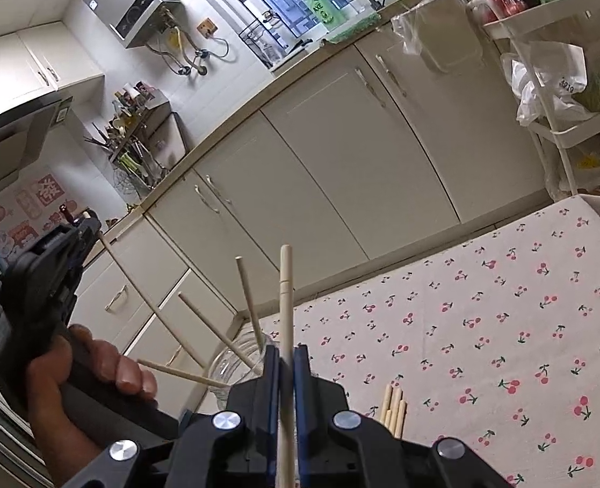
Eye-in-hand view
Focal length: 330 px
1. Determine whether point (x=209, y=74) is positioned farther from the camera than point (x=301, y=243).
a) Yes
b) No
a)
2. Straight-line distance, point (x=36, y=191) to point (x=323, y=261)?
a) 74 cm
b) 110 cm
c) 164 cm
c)
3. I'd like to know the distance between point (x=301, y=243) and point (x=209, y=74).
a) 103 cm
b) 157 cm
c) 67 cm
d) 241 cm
a)
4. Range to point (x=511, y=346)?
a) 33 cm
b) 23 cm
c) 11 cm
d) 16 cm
b)
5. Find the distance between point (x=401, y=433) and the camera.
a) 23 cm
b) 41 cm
a)
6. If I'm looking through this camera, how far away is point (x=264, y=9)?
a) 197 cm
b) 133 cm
b)
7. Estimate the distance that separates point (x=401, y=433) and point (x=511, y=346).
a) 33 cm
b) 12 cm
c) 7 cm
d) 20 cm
b)
